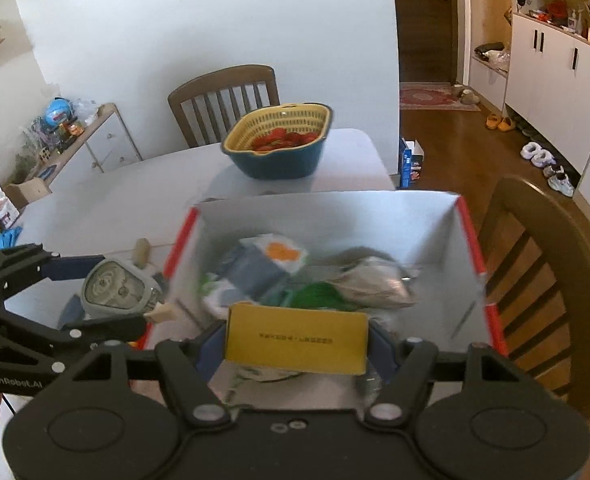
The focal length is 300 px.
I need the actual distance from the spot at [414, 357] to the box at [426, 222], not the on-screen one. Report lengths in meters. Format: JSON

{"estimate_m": 0.234}

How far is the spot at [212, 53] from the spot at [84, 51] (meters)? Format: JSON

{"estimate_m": 0.619}

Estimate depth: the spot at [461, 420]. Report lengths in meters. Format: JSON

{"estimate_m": 0.046}

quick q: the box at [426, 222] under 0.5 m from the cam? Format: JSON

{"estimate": true}

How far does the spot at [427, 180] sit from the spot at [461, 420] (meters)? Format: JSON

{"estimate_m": 1.688}

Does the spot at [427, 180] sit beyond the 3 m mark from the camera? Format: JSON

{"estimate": false}

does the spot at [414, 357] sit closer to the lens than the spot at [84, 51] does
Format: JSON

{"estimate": true}

